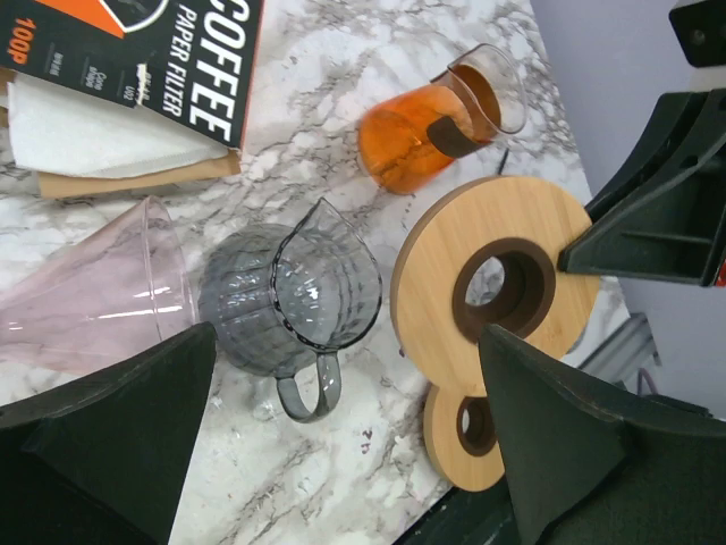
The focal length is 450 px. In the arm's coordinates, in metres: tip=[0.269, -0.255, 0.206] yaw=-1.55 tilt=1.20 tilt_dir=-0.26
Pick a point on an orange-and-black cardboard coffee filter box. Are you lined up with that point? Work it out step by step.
Orange-and-black cardboard coffee filter box: at (177, 59)
Where the gripper would land, going straight down: (189, 359)
Offset right in the picture ~ -0.039 m
Offset up in the picture ~ 0.176 m
Picture right, in the arm's axes = (cos(yaw), sin(yaw)) = (cos(-1.55), sin(-1.55)) = (0.021, -1.000)
Picture up, in the arm's axes = (-sin(yaw), cos(yaw)) = (1.000, 0.021)
Move = offset right * picture right + offset up * picture up = -0.039 * (0.021, -1.000) + 0.176 * (1.000, 0.021) = (0.175, 0.043) m
Goal = tip + move = (0.269, -0.255) + (0.175, 0.043) = (0.444, -0.212) m
Distance to move = sqrt(0.175**2 + 0.043**2) = 0.180 m
Lined up (within 0.02 m)? 0.180 >= 0.02, so no
